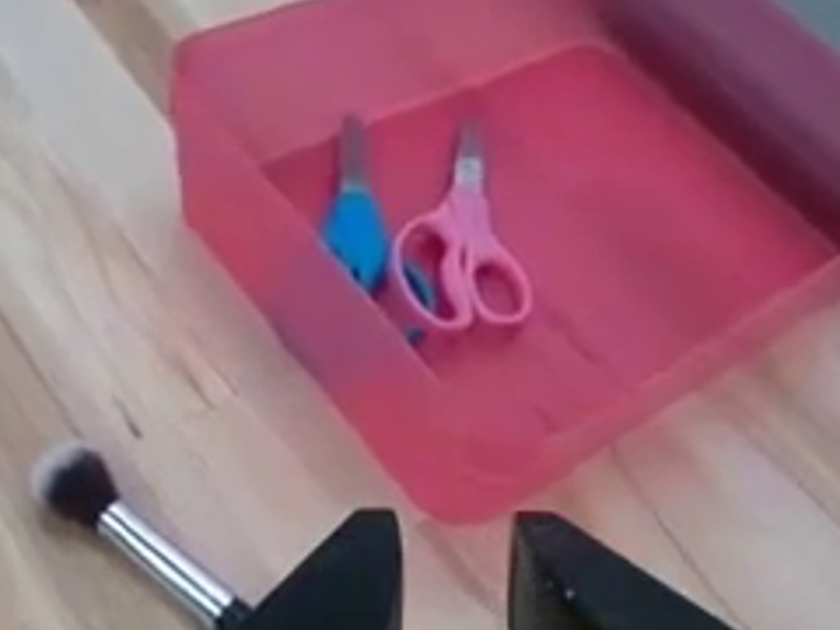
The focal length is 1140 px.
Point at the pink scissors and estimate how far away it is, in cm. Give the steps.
Pixel: (477, 274)
Edges: (392, 257), (488, 224)
Apparent span = √((488 - 392)² + (257 - 224)²) = 102 px
Real span ≈ 4.0 cm
Distance from the camera = focal length · real span / apparent span = 1140 · 4.0 / 102 = 44.7 cm
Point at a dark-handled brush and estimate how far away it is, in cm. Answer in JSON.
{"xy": [75, 484], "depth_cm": 33.8}
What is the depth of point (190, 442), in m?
0.373
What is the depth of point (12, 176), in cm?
42.6
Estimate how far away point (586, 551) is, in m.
0.095
